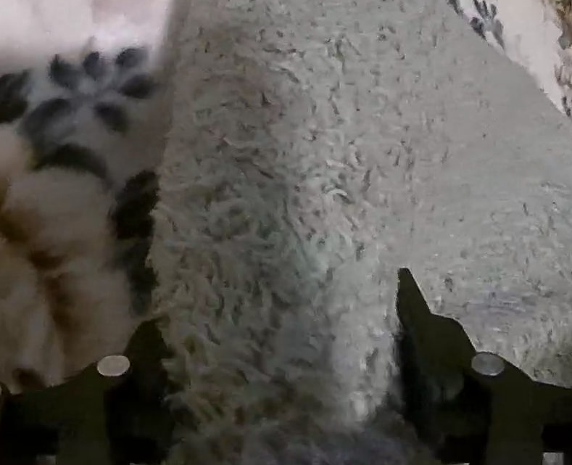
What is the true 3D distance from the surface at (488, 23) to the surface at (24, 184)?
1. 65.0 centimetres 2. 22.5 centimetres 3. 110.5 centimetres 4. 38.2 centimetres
4
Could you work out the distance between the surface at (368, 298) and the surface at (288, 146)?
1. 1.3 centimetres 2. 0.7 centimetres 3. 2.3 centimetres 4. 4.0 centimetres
4
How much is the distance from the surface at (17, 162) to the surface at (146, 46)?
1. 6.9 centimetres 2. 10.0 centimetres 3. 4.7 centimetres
1
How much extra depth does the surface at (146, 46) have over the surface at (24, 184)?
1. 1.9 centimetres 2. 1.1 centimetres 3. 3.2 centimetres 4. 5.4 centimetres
3
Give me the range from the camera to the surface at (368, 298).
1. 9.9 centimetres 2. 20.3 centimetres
1
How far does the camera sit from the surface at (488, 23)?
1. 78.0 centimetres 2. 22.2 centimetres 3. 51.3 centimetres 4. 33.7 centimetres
4
